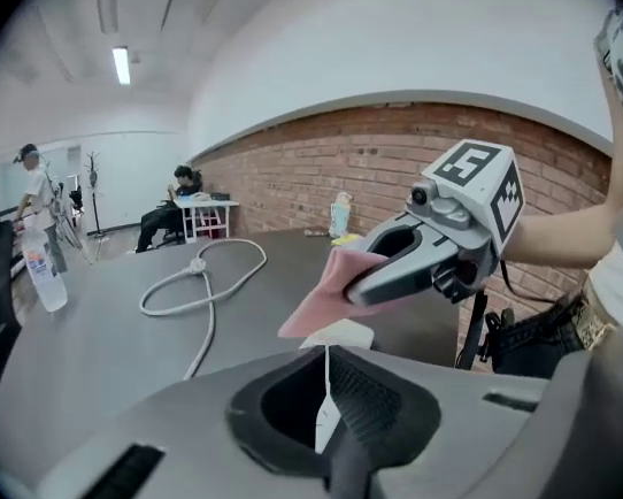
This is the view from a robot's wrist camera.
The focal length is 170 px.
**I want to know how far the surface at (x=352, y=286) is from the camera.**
0.147 meters

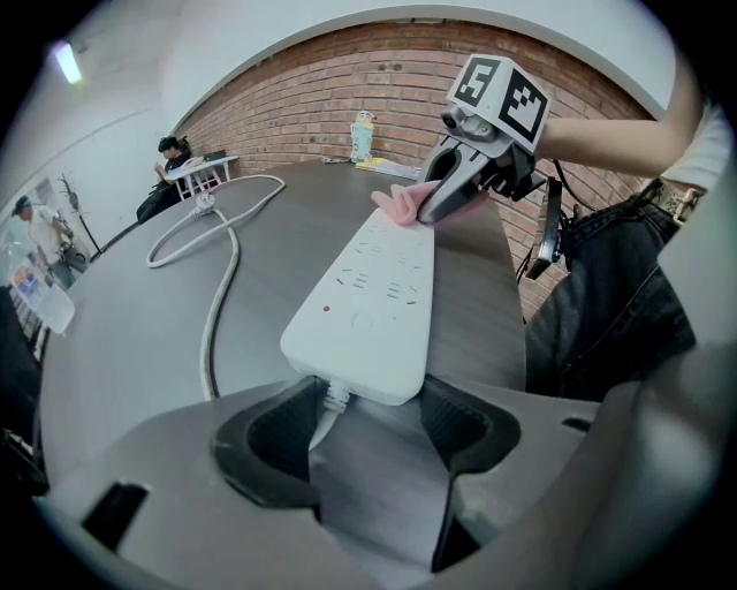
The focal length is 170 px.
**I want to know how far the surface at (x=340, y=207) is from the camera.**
0.293 meters

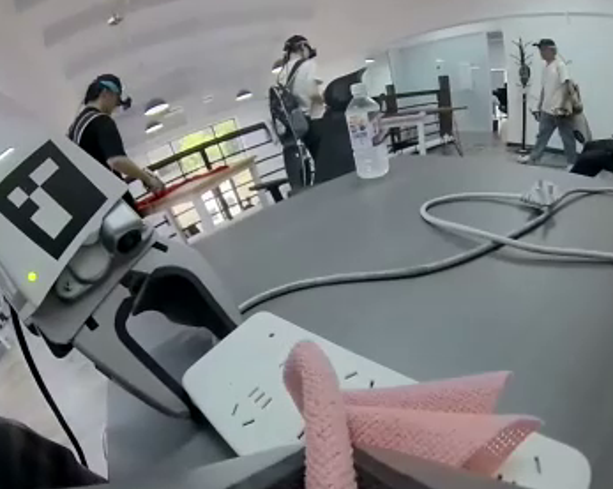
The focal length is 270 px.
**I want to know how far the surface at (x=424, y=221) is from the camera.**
0.341 meters

